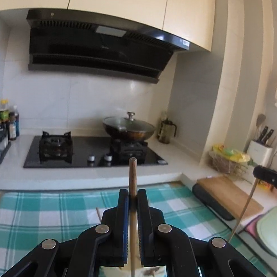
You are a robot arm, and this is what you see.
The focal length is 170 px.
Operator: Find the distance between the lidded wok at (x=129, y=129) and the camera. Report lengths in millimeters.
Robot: 907 millimeters
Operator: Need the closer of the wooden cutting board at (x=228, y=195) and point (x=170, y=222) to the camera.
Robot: point (x=170, y=222)
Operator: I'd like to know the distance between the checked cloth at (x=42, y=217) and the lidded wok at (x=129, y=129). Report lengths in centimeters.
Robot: 59.9 centimeters
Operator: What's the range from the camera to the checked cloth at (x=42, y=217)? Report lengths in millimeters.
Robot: 482 millimeters
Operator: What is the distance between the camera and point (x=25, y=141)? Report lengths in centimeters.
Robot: 89.0 centimeters
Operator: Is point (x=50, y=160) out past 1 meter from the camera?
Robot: no
